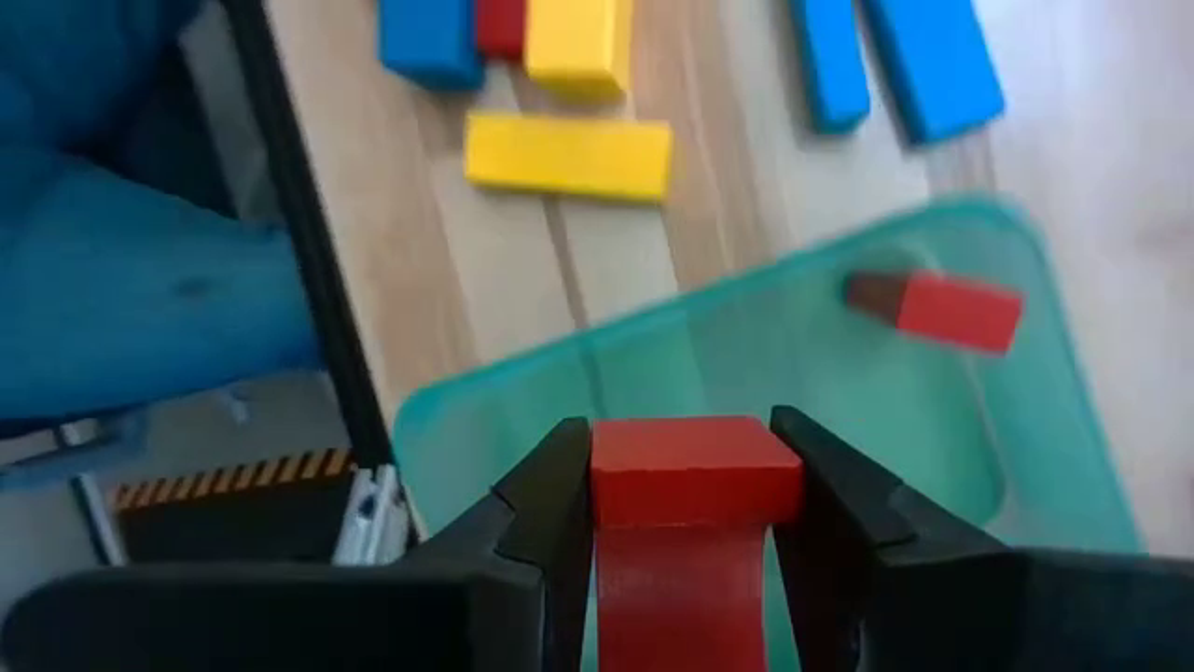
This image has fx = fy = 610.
depth at the yellow block near (586, 157) ... 20.9 cm
depth at the blue block near (430, 58) ... 20.5 cm
depth at the red block near (959, 310) ... 13.0 cm
the yellow block near (586, 157) measured width ... 2.4 cm
the yellow block near (586, 157) end-to-end length ... 7.5 cm
